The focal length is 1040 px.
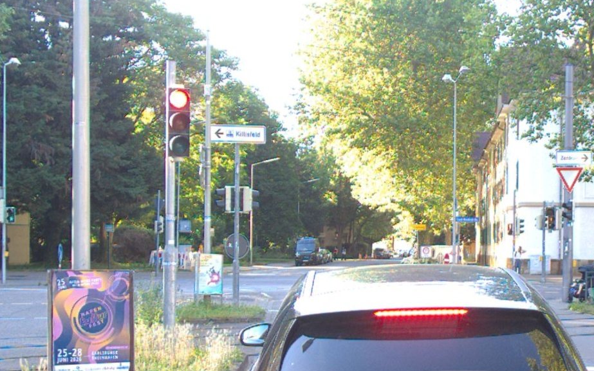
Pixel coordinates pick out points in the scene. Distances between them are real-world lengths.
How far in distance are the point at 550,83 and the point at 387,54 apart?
53.2 ft

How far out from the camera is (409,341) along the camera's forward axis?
393 cm

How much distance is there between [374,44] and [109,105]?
1637cm

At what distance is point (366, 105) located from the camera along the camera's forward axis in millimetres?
64492

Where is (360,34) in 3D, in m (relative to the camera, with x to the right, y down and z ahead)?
(3.90, -8.73, 63.71)

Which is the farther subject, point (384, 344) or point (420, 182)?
point (420, 182)

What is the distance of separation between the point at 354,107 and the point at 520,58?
20.6 meters

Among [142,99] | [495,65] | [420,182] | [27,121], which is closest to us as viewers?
[495,65]

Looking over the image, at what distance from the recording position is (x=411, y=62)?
65.2 meters

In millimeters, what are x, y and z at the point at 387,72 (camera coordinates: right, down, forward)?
(5396, -6451, 62208)

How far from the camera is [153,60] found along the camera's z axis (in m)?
75.8

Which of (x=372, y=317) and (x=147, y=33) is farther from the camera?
(x=147, y=33)

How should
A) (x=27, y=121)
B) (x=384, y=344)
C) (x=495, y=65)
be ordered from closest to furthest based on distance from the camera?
1. (x=384, y=344)
2. (x=495, y=65)
3. (x=27, y=121)

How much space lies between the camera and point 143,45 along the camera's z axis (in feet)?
216

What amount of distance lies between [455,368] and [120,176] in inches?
2346

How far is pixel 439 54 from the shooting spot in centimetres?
6124

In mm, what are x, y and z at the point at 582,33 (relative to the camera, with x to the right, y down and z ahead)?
(11681, -6010, 42133)

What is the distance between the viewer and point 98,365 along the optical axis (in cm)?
837

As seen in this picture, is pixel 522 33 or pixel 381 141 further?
pixel 381 141

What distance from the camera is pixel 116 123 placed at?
6458 centimetres

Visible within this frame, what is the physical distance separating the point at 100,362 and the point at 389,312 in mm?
4830

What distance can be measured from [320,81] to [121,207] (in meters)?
16.0

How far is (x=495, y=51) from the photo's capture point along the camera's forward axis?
4409cm
